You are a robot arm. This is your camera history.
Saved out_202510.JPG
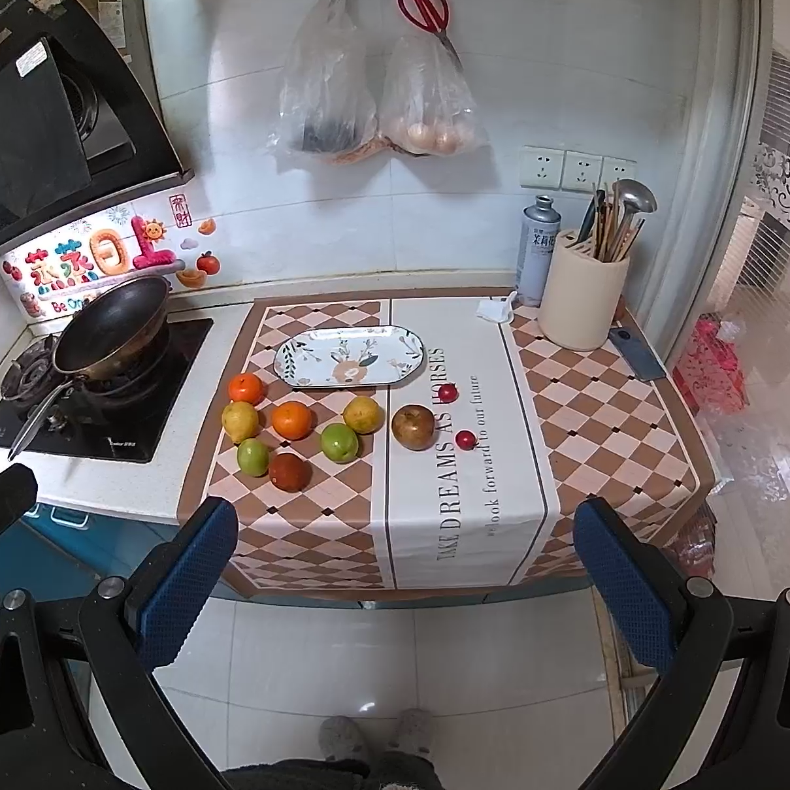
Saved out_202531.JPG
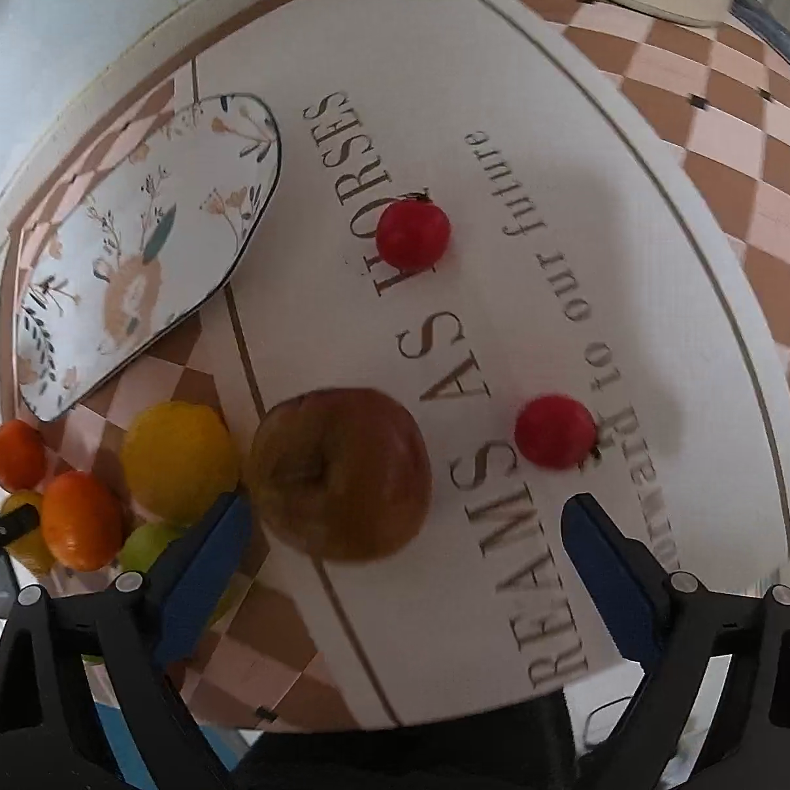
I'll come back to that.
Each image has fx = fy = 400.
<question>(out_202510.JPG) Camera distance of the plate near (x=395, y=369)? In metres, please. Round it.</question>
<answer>0.73 metres</answer>
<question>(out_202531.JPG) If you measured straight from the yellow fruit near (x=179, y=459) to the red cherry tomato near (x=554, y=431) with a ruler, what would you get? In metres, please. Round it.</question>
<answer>0.15 metres</answer>
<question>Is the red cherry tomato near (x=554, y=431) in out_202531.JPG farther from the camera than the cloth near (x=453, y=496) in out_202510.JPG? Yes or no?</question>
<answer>No</answer>
